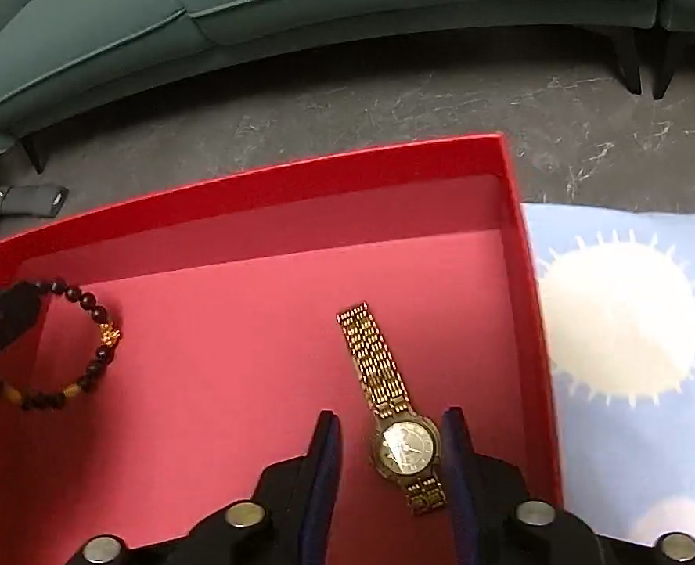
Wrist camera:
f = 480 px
Q1. Which of the surface at x=99, y=388 and the red box located at x=252, y=196 is at the front, depth-wise? Tell me briefly.
A1. That would be the red box located at x=252, y=196.

Q2. What distance separates the red box located at x=252, y=196 from the gold watch located at x=394, y=408? Measure in inches. Roughly is fine. Tell me briefly.
A2. roughly 4 inches

Q3. From where the camera is, is the gold watch located at x=394, y=408 the more distant one compared to the surface at x=172, y=213? True or false?
A3. False.

Q4. Tell me how far it is between the surface at x=34, y=47 and the surface at x=95, y=379. Measure in inches. Roughly is fine. Tell me briefly.
A4. Roughly 35 inches.

Q5. What's the distance from my viewpoint to the surface at x=34, y=47? Measure in inches. Roughly is fine. Tell me briefly.
A5. The surface at x=34, y=47 sits about 28 inches away.

Q6. the depth at the surface at x=141, y=59? Measure in inches. Roughly is fine. Tell me briefly.
A6. Roughly 28 inches.

